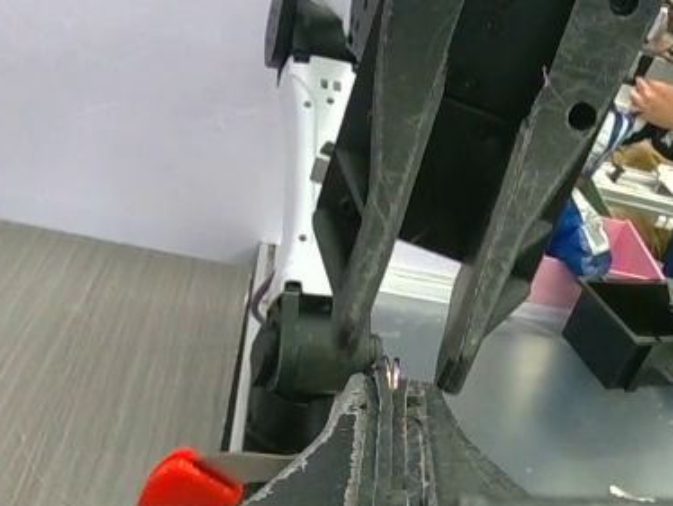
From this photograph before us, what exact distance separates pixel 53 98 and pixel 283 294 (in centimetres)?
39.3

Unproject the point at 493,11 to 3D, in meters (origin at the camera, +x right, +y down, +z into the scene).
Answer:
(0.044, -0.067, 0.198)

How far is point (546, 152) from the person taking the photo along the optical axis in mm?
181

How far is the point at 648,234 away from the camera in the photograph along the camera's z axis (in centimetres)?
134.7

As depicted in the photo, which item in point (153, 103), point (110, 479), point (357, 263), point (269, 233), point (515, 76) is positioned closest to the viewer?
point (357, 263)

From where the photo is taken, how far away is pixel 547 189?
0.586 feet

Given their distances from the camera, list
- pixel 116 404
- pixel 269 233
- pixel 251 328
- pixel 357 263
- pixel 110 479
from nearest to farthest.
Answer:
pixel 357 263, pixel 110 479, pixel 116 404, pixel 251 328, pixel 269 233

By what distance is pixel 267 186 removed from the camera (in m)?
0.802

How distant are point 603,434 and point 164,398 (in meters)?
0.427

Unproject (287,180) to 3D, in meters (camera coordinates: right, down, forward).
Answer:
(-0.037, -0.054, 0.555)

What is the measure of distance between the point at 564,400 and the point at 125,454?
17.14 inches

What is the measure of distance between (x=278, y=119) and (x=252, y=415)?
0.337 metres

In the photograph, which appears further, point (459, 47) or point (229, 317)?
point (229, 317)

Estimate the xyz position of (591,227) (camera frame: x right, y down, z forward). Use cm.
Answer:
(30.9, -3.1, 83.5)

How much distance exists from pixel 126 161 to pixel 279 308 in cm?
36.0

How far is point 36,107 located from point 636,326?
71.5 cm

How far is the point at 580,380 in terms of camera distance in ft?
2.480

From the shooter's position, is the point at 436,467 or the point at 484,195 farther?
the point at 484,195

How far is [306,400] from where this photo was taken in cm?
53.1

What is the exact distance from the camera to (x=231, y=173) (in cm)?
79.4

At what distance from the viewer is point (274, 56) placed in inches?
22.36

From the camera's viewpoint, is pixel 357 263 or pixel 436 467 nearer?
pixel 436 467

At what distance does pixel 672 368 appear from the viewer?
2.518ft
